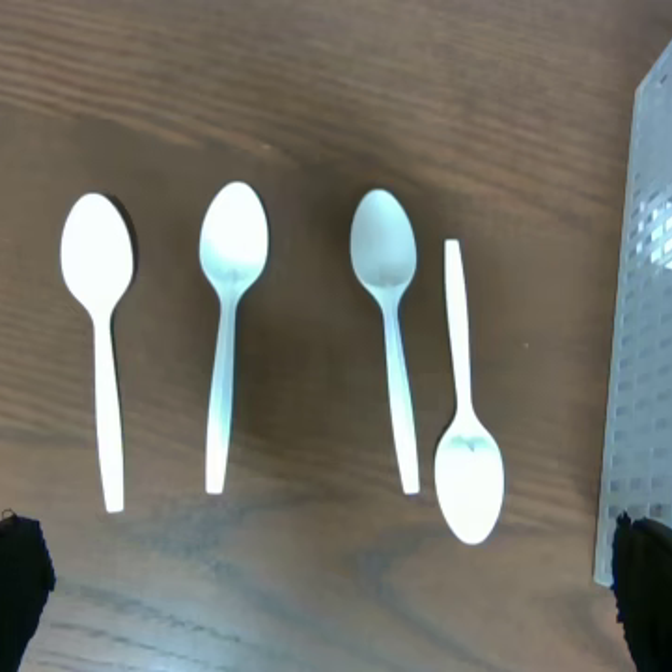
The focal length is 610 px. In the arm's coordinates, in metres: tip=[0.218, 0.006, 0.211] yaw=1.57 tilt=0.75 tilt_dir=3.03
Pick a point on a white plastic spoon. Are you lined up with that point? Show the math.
White plastic spoon: at (98, 245)
Going straight down, the gripper lands at: (277, 527)
Error right in the picture ~ -0.102 m
Error up in the picture ~ 0.145 m
Picture right, in the arm's axes = (cos(yaw), sin(yaw)) = (cos(1.57), sin(1.57)) = (0.001, 1.000)
Picture up, in the arm's axes = (-sin(yaw), cos(yaw)) = (-1.000, 0.001)
Move = error right * picture right + error up * picture up = -0.102 * (0.001, 1.000) + 0.145 * (-1.000, 0.001) = (-0.145, -0.102) m
New position = tip + move = (0.218, 0.006) + (-0.145, -0.102) = (0.073, -0.096) m
Distance to move = sqrt((-0.145)**2 + (-0.102)**2) = 0.177 m
Lined up (within 0.02 m)? 0.177 >= 0.02, so no
